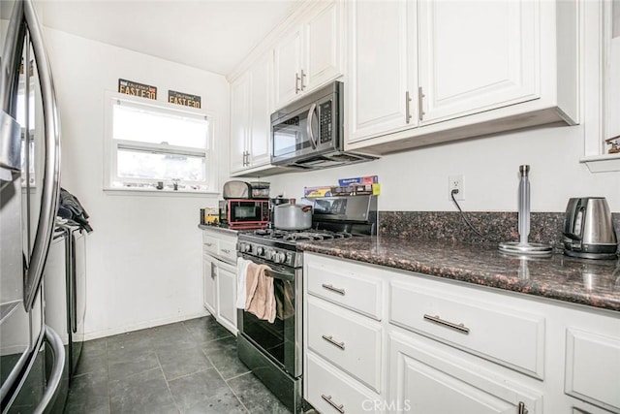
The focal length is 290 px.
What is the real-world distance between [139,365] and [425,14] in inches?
104

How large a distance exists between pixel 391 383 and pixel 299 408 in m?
0.68

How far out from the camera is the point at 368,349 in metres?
1.15

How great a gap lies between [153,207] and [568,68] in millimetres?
2893

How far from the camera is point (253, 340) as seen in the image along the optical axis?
1860 mm

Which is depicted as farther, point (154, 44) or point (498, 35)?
point (154, 44)

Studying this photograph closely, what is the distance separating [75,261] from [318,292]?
1.52m

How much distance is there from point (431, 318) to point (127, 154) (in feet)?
9.01

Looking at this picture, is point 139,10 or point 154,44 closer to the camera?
point 139,10

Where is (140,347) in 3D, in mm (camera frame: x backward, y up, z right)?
(-2254, -1078, -1298)

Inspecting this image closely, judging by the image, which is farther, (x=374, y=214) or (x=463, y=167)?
(x=374, y=214)

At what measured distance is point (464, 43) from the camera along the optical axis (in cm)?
115

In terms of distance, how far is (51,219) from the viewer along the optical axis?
737 mm

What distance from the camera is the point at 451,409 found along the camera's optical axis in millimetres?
897

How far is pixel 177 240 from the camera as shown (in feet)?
9.16

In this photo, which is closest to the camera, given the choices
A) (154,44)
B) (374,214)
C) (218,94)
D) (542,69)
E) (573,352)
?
(573,352)

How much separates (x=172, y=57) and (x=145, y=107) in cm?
52

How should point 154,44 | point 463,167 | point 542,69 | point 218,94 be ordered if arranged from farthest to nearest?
point 218,94 → point 154,44 → point 463,167 → point 542,69

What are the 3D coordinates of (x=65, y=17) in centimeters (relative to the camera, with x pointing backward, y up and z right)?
(-212, 136, -176)

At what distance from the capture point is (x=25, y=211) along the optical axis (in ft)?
2.23

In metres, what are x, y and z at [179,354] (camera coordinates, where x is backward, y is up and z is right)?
(-2.15, -1.08, -0.95)

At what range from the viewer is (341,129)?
172 cm

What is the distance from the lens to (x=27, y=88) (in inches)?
27.5
